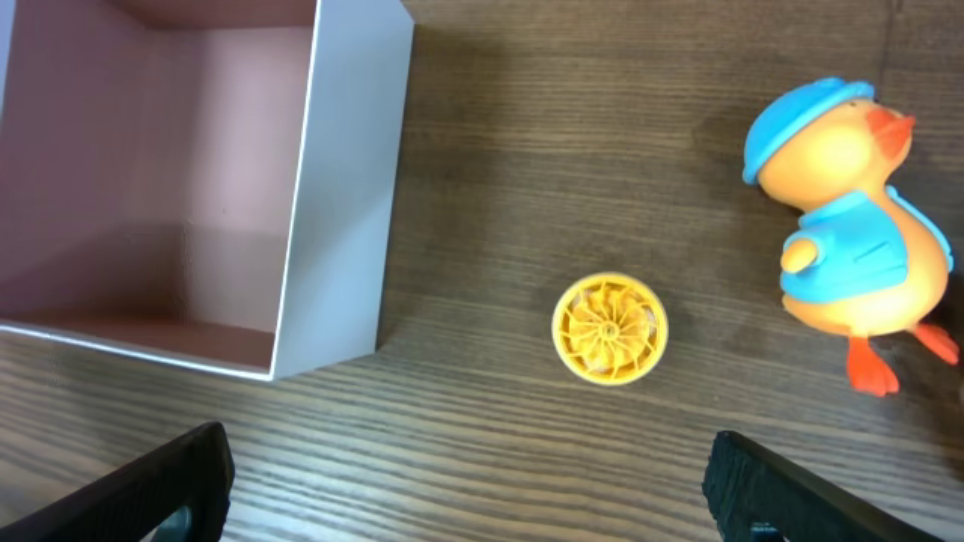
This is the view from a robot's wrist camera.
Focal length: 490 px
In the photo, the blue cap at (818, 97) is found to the right of the gripper.
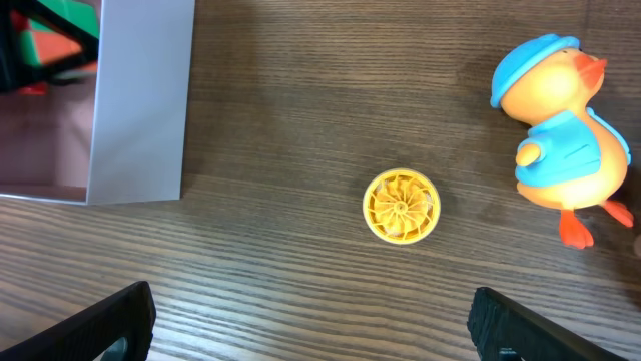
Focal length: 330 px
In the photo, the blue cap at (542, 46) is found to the right of the gripper.
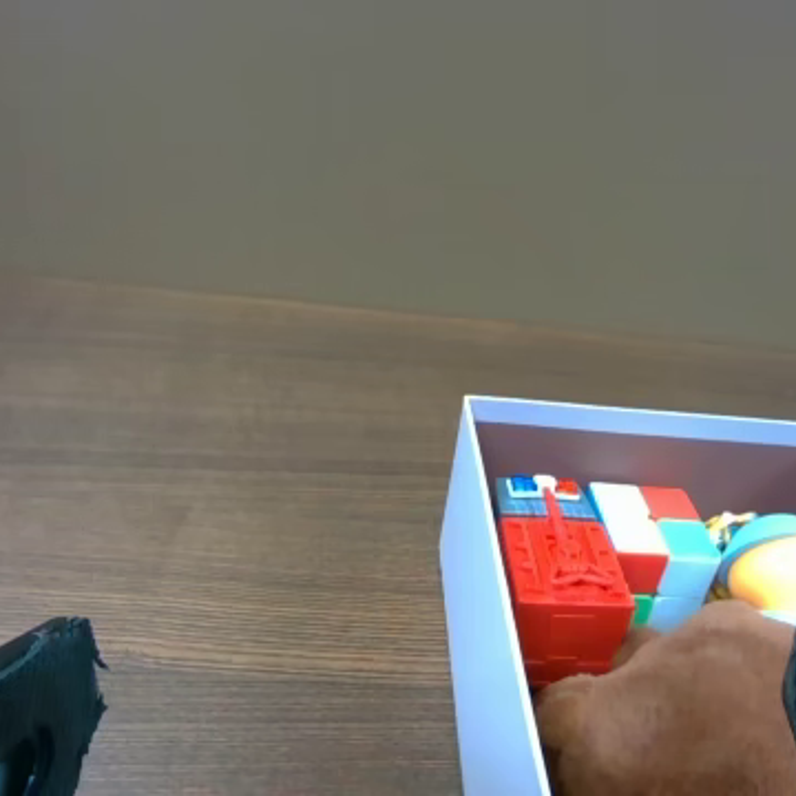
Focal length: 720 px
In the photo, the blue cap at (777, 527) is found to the right of the gripper.
